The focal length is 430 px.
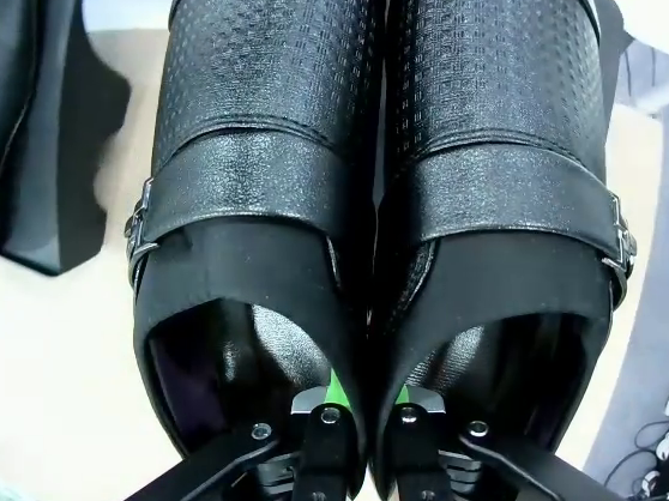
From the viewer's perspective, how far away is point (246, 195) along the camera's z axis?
0.105m

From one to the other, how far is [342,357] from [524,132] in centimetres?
7.5

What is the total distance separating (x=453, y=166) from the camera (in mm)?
107

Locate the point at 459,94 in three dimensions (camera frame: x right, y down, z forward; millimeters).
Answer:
(34, -43, 111)

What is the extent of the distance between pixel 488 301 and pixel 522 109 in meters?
0.054

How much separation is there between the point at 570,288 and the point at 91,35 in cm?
48.2

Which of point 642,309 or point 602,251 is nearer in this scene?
point 602,251

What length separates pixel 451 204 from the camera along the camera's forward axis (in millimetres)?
103

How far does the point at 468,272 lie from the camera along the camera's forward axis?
0.096 meters

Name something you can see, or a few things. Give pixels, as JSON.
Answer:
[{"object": "heels", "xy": [362, 303]}]

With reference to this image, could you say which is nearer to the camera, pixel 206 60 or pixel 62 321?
pixel 206 60

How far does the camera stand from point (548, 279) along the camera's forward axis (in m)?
0.091

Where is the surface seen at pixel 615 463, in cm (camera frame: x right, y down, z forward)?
(93.4, 71.6, 111.1)

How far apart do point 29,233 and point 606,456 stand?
1.566 meters

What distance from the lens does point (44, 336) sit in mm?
405

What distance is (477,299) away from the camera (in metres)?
0.093

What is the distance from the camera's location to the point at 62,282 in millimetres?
396

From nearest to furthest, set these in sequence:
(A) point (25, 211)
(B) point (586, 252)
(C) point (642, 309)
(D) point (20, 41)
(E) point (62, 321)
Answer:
(B) point (586, 252)
(D) point (20, 41)
(A) point (25, 211)
(E) point (62, 321)
(C) point (642, 309)
